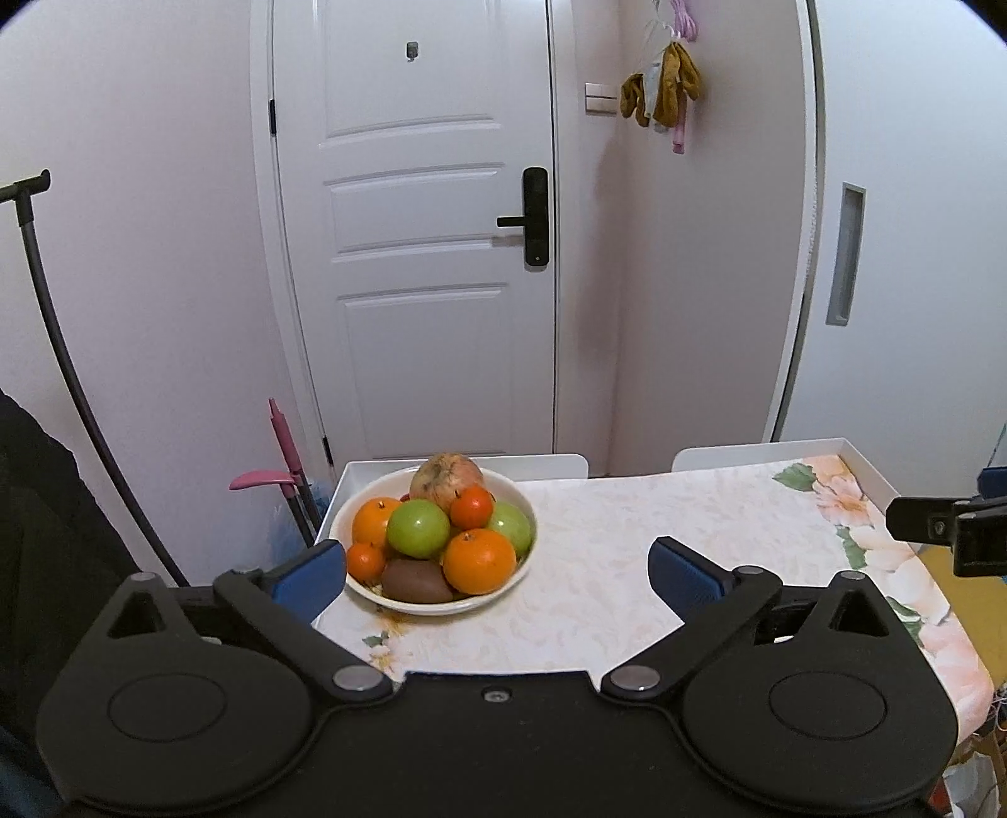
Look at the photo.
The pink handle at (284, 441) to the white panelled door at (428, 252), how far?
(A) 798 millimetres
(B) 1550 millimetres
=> A
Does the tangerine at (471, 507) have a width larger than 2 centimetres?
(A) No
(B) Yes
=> B
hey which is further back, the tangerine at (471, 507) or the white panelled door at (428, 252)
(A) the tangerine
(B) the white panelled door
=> B
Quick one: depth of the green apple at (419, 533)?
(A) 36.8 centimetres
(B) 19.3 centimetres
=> A
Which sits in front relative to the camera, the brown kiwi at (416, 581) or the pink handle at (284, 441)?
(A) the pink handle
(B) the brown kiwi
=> B
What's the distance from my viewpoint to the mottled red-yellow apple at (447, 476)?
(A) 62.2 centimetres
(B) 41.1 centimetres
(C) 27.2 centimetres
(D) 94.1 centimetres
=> B
